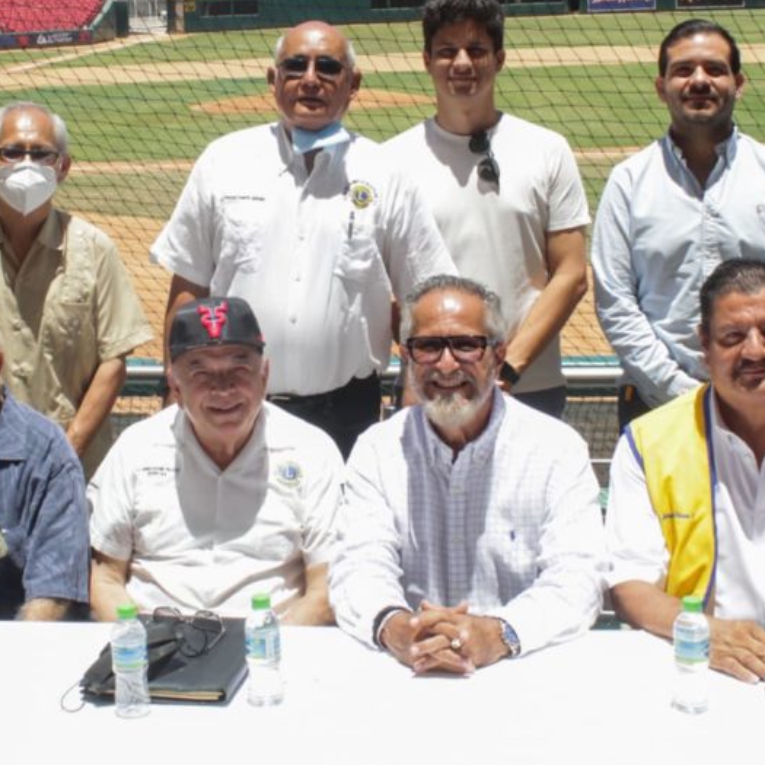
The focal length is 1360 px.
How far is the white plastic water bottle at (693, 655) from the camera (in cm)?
259.2
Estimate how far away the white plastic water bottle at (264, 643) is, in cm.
260.9
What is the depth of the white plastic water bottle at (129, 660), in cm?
255.1
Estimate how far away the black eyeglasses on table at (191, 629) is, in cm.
277.3
